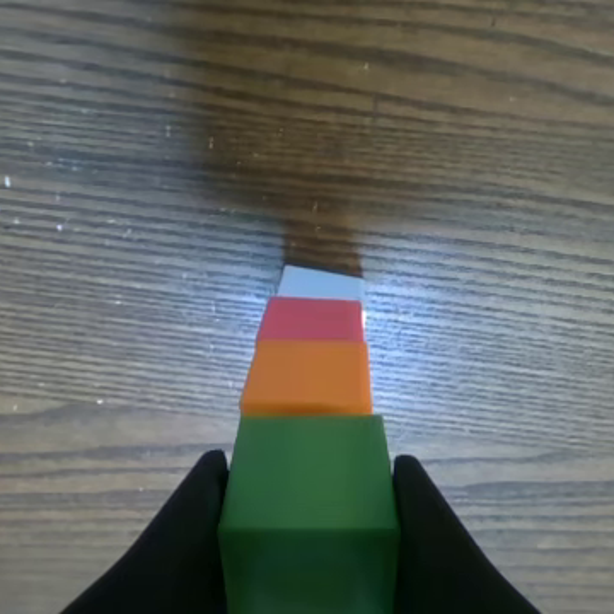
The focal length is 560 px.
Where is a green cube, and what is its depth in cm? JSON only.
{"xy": [309, 519], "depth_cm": 7.7}
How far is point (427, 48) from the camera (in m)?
0.15
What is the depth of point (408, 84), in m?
0.15
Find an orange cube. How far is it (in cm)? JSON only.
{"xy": [309, 381], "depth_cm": 11.1}
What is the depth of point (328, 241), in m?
0.17
